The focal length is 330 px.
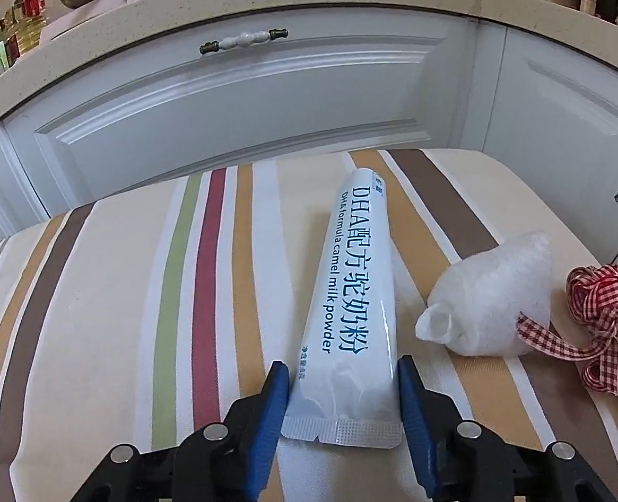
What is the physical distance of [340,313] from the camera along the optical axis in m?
0.124

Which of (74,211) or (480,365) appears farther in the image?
(74,211)

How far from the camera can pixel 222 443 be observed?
70 mm

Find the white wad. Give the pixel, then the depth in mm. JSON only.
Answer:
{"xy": [489, 298], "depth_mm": 104}

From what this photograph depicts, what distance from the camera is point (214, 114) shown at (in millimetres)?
447

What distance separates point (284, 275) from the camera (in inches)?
6.46

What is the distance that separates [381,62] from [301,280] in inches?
18.26

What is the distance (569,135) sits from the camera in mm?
358

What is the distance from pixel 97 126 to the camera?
1.267ft

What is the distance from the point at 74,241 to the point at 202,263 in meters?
0.136

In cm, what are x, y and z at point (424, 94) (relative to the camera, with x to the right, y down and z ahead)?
(20.3, -29.7, 52.6)

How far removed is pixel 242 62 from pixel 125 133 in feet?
0.651

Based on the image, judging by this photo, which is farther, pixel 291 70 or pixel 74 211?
pixel 291 70

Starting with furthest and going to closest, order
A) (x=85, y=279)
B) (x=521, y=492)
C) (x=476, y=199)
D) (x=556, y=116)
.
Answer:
(x=556, y=116) → (x=476, y=199) → (x=85, y=279) → (x=521, y=492)

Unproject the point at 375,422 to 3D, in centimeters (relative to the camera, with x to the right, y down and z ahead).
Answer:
(2.2, 5.9, 9.9)

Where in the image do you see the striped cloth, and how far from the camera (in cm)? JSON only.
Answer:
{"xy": [70, 335], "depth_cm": 14.8}

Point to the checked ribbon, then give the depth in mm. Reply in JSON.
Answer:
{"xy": [601, 325], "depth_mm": 99}

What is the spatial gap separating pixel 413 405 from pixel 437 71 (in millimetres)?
594

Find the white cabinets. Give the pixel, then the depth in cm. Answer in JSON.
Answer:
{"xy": [241, 91], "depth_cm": 43.7}

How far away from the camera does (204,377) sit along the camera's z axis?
5.00 inches

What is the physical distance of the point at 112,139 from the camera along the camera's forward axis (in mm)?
407
